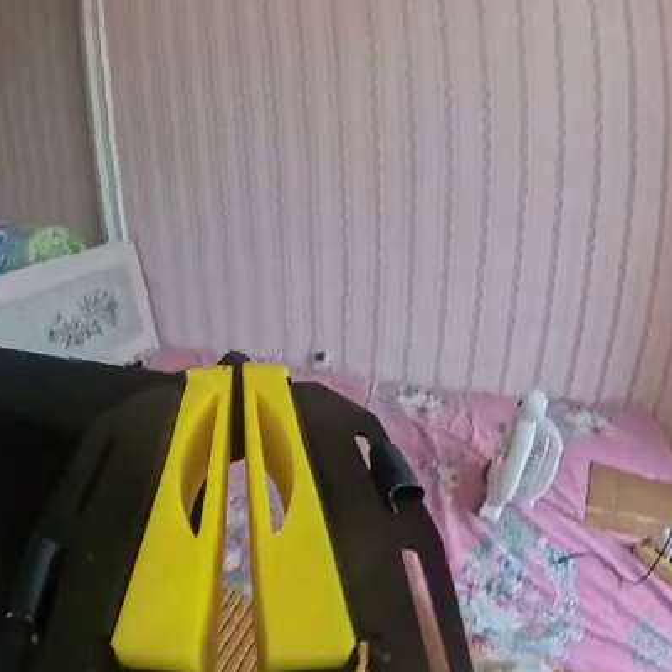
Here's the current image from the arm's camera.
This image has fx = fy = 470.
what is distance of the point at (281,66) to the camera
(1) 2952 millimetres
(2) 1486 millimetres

(2) 1486 millimetres

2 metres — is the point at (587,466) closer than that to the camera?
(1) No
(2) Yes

(2) Yes

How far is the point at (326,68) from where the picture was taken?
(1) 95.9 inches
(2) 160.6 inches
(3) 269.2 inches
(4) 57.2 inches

(4) 57.2 inches

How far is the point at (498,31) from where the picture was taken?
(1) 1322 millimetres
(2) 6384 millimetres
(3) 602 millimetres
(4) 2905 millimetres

(1) 1322 millimetres

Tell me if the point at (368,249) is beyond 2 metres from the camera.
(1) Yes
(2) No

(2) No

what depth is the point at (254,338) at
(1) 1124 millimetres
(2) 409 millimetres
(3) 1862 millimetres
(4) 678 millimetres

(3) 1862 millimetres

